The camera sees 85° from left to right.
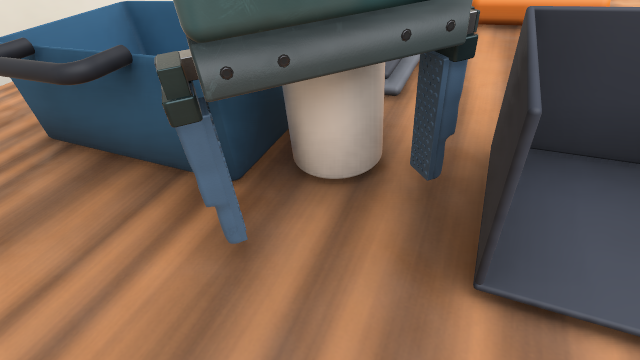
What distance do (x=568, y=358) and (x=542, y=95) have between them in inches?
5.94

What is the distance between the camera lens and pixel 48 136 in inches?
13.24

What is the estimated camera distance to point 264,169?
0.264 meters

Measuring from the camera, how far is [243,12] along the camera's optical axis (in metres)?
0.112

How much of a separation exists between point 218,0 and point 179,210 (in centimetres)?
16.1

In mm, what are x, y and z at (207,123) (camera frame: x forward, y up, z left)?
(143, 23, 46)

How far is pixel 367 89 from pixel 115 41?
309 millimetres

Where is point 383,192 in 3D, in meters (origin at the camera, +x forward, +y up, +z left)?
(0.232, -0.008, -0.042)

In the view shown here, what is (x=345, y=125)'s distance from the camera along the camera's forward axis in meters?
0.217

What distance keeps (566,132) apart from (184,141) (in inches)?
9.03

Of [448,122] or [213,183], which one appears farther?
[448,122]

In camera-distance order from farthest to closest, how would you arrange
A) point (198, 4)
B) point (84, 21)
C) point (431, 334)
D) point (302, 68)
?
point (84, 21) → point (431, 334) → point (302, 68) → point (198, 4)

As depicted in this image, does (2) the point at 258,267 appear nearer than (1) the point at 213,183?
No

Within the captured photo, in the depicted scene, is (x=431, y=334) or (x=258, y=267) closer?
(x=431, y=334)

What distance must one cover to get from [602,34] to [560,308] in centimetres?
14.7

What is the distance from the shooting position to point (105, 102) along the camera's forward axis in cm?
25.7

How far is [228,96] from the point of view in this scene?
0.126 meters

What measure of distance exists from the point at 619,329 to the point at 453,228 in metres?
0.082

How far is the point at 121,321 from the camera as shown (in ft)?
0.566

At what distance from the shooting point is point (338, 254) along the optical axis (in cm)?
19.4

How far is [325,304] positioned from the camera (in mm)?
171

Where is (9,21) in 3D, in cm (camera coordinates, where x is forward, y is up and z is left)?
(51.5, 23.3, 45.7)

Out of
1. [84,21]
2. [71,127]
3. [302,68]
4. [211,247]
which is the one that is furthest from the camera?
[84,21]
